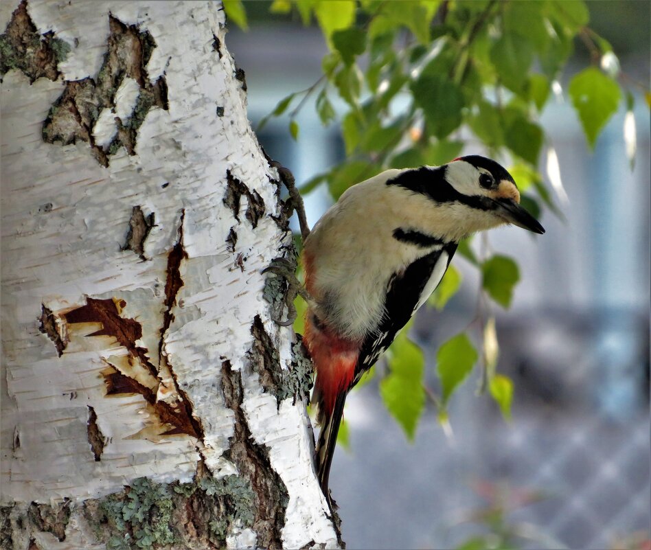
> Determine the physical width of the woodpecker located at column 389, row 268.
73 millimetres
